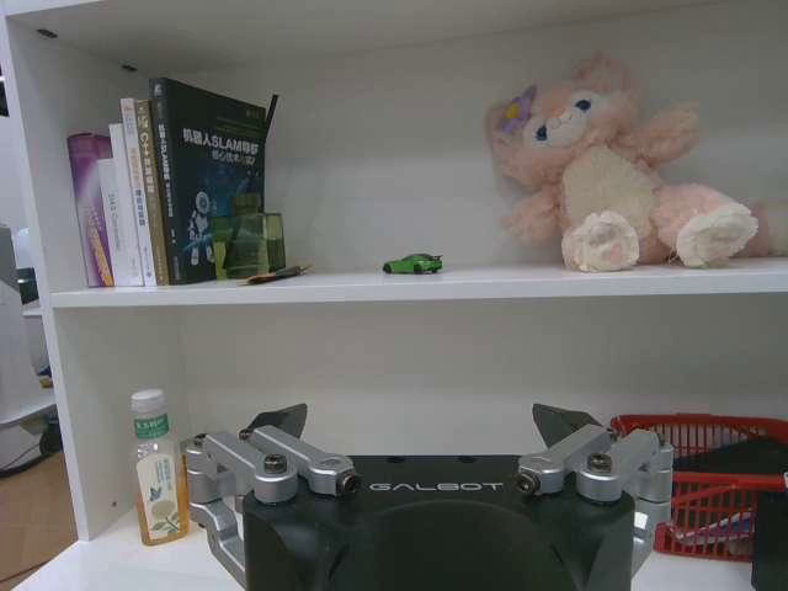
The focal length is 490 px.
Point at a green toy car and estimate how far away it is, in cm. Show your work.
Position in the image: (411, 264)
Edge pixels: (383, 264), (442, 262)
Apparent size = √((442 − 383)² + (264 − 262)²) = 59 px
Actual size ≈ 7.9 cm
Depth = focal length × actual size ÷ apparent size = 490 × 7.9 ÷ 59 = 65.6 cm
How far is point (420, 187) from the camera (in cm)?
73.4
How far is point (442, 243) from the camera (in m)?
0.740
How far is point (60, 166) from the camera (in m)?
0.636
